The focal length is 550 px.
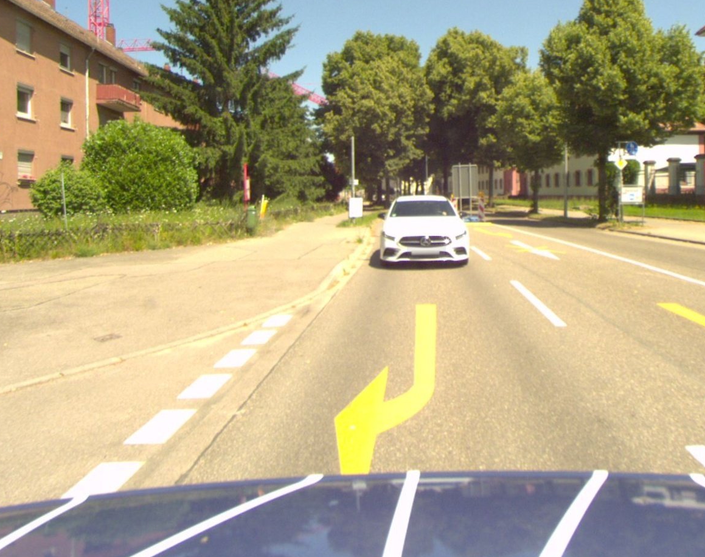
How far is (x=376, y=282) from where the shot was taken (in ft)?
33.2

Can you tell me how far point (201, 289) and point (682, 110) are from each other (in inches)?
816

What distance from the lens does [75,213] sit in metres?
21.3

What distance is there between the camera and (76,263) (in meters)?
13.8

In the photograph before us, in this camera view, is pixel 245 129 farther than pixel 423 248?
Yes

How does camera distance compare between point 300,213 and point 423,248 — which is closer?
point 423,248

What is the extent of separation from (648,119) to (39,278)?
21422 millimetres

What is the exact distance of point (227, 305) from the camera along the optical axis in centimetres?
820

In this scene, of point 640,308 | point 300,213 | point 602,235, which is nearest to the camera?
point 640,308

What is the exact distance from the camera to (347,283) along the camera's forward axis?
401 inches

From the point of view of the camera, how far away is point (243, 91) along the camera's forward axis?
1180 inches

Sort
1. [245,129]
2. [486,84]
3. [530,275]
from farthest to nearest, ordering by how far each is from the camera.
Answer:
1. [486,84]
2. [245,129]
3. [530,275]

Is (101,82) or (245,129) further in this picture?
(101,82)

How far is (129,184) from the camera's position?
24998 millimetres

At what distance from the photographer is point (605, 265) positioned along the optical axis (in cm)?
1159

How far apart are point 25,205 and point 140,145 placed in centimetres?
512

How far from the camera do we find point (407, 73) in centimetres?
4173

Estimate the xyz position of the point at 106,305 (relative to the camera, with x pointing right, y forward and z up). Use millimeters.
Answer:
(-3384, 8403, -320)

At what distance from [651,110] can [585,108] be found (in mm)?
3029

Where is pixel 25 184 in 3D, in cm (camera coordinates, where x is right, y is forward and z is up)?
(-1159, 2118, 354)

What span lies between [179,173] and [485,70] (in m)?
27.0

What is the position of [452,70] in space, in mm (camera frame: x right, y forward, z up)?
(9237, 47255, 18697)

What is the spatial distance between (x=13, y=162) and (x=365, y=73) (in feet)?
106
